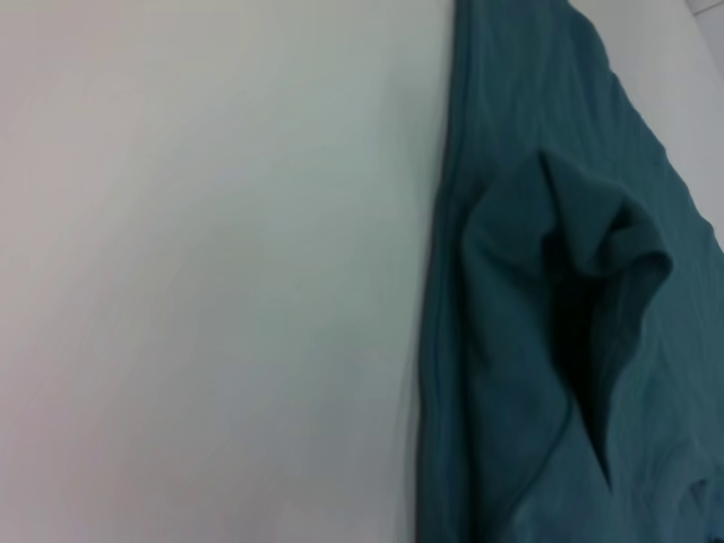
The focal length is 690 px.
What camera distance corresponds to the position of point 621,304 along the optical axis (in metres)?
0.22

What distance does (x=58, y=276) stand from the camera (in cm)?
13.5

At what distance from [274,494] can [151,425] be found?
3.7 cm

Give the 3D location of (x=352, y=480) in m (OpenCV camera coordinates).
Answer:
(-0.001, 0.055, 0.185)

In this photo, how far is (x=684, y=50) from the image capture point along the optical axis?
2.441 feet

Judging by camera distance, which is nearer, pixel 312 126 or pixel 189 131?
pixel 189 131

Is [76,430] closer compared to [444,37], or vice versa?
[76,430]

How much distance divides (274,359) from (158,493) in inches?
1.78

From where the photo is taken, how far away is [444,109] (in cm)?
28.1

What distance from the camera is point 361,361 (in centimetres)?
20.1

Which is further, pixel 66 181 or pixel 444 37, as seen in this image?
pixel 444 37

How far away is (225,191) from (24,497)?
85 millimetres

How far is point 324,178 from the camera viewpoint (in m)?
0.21

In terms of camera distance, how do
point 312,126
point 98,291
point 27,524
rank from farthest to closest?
point 312,126
point 98,291
point 27,524

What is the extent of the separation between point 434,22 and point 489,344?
0.15 meters

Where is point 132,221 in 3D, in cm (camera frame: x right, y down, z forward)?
(-4.9, -1.2, 15.2)

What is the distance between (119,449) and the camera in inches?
5.36

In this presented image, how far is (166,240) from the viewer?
6.20 inches

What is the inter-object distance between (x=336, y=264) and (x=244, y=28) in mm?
72

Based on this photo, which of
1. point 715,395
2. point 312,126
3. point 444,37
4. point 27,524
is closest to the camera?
point 27,524

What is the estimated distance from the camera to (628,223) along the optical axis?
0.22 meters

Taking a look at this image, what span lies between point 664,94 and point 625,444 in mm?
394

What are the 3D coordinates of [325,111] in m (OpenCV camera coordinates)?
(-0.009, -0.052, 0.218)
